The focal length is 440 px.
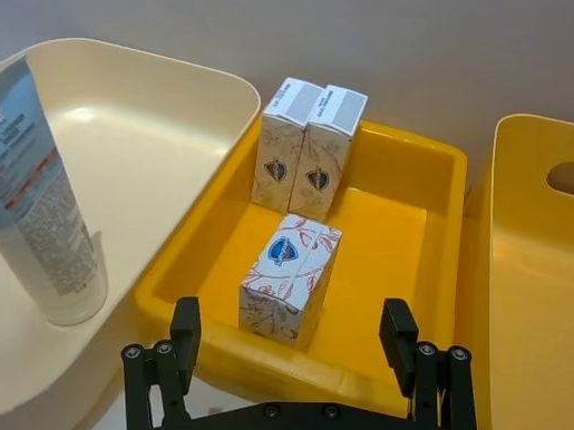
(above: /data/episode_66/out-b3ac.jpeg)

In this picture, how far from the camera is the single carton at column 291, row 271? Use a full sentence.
The range from the camera to the single carton at column 291, row 271 is 229 mm.
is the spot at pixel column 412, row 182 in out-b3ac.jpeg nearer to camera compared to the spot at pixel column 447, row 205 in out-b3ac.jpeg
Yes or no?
No
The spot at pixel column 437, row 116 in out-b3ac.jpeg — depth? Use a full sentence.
From the look of it, the spot at pixel column 437, row 116 in out-b3ac.jpeg is 377 mm from the camera.
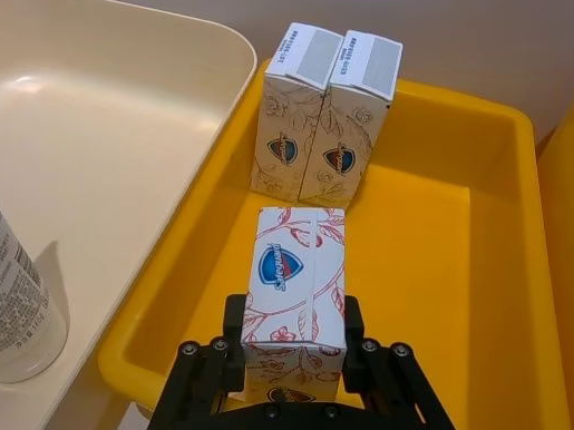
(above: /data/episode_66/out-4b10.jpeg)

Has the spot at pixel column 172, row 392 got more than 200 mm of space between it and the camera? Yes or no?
No
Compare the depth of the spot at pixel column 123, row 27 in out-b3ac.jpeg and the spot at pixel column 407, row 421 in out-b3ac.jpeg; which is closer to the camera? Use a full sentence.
Of the two, the spot at pixel column 123, row 27 in out-b3ac.jpeg and the spot at pixel column 407, row 421 in out-b3ac.jpeg, the one nearest the camera is the spot at pixel column 407, row 421 in out-b3ac.jpeg.
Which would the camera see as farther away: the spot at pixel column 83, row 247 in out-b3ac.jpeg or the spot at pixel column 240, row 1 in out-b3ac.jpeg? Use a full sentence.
Comparing how far the spot at pixel column 83, row 247 in out-b3ac.jpeg and the spot at pixel column 240, row 1 in out-b3ac.jpeg are from the camera, the farther is the spot at pixel column 240, row 1 in out-b3ac.jpeg.
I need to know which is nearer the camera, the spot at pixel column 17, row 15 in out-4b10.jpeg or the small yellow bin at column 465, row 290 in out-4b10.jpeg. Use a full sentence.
The nearer to the camera, of the spot at pixel column 17, row 15 in out-4b10.jpeg and the small yellow bin at column 465, row 290 in out-4b10.jpeg, is the small yellow bin at column 465, row 290 in out-4b10.jpeg.
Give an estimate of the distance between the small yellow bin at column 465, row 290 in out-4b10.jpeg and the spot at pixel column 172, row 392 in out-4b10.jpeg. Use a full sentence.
Between the small yellow bin at column 465, row 290 in out-4b10.jpeg and the spot at pixel column 172, row 392 in out-4b10.jpeg, the distance is 213 mm.
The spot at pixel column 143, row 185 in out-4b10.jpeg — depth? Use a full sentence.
Seen from the camera, the spot at pixel column 143, row 185 in out-4b10.jpeg lies at a depth of 315 mm.
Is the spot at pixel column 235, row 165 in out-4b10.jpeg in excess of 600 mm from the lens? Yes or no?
No
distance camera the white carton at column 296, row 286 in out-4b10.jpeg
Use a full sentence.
The white carton at column 296, row 286 in out-4b10.jpeg sits 154 mm from the camera.
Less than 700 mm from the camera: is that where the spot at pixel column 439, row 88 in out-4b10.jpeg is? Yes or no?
Yes
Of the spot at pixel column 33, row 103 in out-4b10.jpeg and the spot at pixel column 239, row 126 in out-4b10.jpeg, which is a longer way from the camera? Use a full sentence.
Seen from the camera, of the spot at pixel column 33, row 103 in out-4b10.jpeg and the spot at pixel column 239, row 126 in out-4b10.jpeg the further one is the spot at pixel column 33, row 103 in out-4b10.jpeg.
